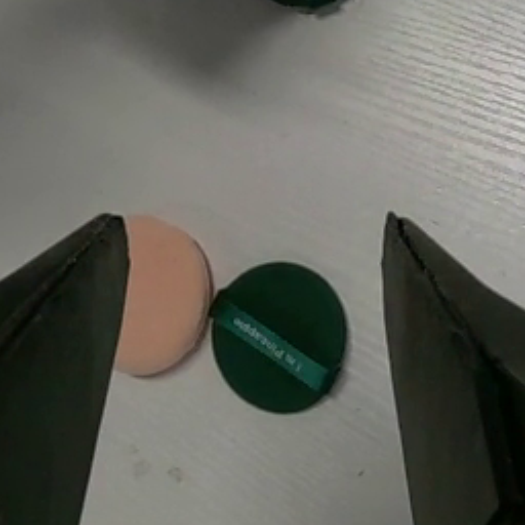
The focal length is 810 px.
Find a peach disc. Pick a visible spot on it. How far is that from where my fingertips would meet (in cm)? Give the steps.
Where the fingertips would meet: pixel (253, 235), depth ~ 14.9 cm
Peach disc: pixel (154, 294), depth ~ 30.5 cm
Ahead = object depth - fingertip depth = 30.5 - 14.9 = 15.6 cm
Right of the fingertips ~ -4.4 cm
Down from the fingertips ~ 4.0 cm
Straight-line distance = sqrt(ahead**2 + right**2 + down**2) = sqrt(15.6**2 + (-4.4)**2 + 4.0**2) = 16.7 cm
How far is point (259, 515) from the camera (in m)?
0.28
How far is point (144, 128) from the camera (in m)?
0.33
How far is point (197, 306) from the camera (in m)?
0.30
